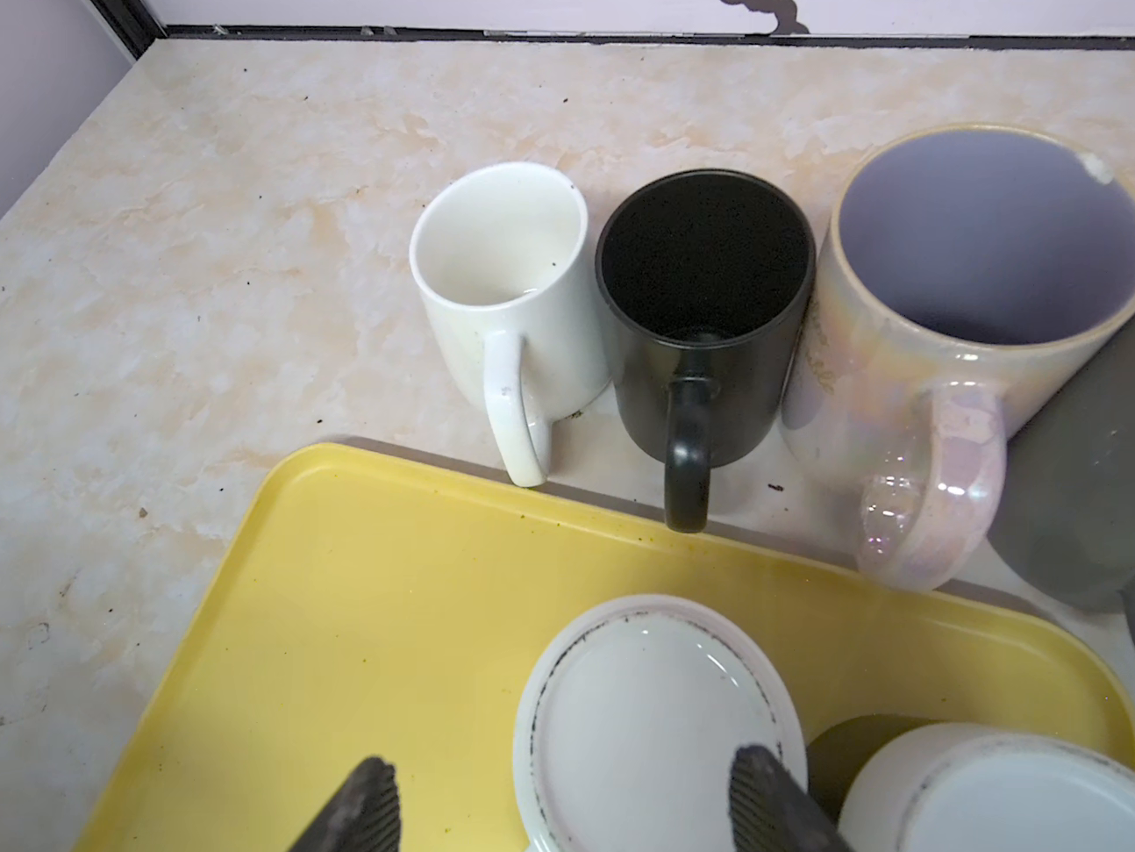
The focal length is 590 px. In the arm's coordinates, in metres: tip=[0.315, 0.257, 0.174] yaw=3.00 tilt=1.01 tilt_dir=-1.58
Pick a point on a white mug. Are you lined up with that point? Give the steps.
White mug: pixel (653, 747)
Going straight down, the gripper lands at: (613, 794)
Error right in the image ≈ 0.012 m
Error up in the image ≈ 0.011 m
Image right, in the arm's axes = (cos(yaw), sin(yaw)) = (cos(3.00), sin(3.00)) = (-0.990, 0.141)
Image up, in the arm's axes = (-sin(yaw), cos(yaw)) = (-0.141, -0.990)
Move = error right · image right + error up · image up = 0.012 · (-0.990, 0.141) + 0.011 · (-0.141, -0.990) = (-0.013, -0.009) m
New position = tip + move = (0.315, 0.257) + (-0.013, -0.009) = (0.302, 0.248) m
Length of the move = √((-0.013)² + (-0.009)²) = 0.016 m
Lined up (within 0.02 m)? 0.016 < 0.02, so yes
